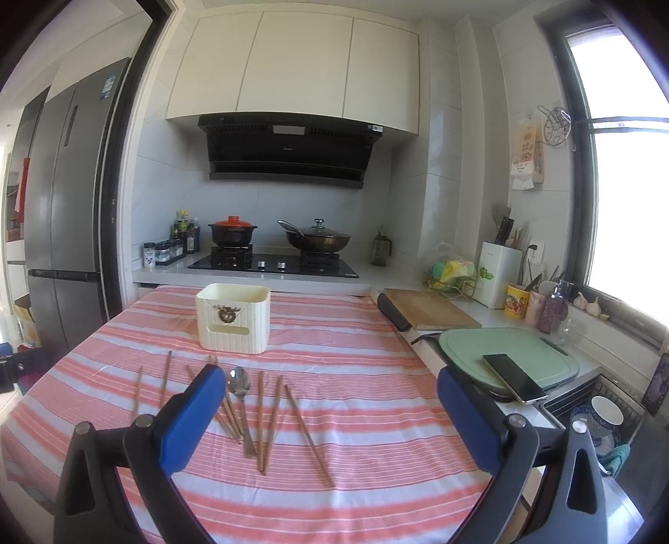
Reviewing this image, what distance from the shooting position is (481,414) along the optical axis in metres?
0.072

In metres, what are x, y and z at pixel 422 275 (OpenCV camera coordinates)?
(0.422, -0.062, 1.115)

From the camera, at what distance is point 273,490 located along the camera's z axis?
23.8 cm

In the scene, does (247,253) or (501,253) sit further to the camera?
(247,253)

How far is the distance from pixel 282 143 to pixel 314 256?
0.623 metres

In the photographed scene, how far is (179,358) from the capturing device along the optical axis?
473mm

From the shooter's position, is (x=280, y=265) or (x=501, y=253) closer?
(x=501, y=253)

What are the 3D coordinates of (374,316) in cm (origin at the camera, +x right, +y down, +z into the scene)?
(14.7, 9.1, 83.9)

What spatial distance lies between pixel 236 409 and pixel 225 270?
748mm

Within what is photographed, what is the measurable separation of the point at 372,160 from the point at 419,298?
100.5 cm

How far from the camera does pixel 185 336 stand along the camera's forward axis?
0.565m

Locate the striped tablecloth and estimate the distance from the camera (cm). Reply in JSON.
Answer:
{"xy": [356, 376], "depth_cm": 50.5}

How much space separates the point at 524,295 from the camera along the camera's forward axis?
2.427 ft

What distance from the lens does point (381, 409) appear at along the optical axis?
1.350 ft

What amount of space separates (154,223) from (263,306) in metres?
0.938

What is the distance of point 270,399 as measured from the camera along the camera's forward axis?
41.3 cm

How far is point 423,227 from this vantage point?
1065mm

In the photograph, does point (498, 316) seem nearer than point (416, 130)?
Yes
